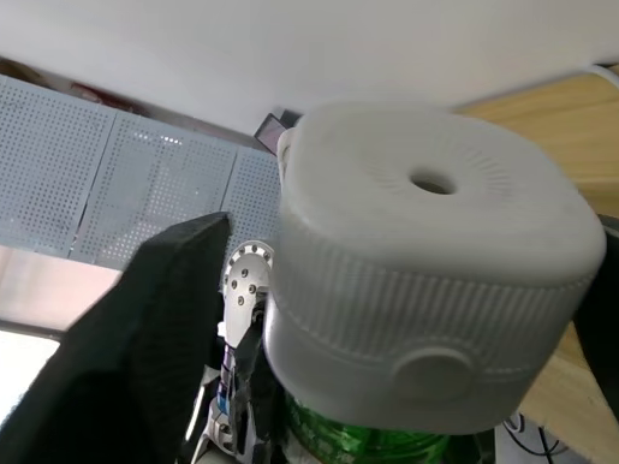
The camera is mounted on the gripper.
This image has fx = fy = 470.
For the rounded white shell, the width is 50 mm.
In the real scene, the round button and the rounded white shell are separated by 22 mm, point to point.
